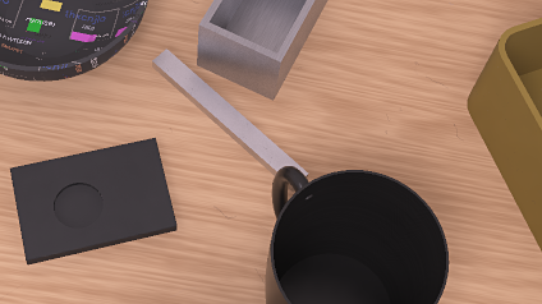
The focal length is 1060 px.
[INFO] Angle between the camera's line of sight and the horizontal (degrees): 65 degrees
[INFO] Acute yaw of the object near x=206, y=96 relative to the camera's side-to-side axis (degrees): 43 degrees
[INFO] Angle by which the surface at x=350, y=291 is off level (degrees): 0 degrees
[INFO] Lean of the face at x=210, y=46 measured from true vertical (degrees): 0 degrees
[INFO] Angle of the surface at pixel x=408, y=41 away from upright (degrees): 90 degrees
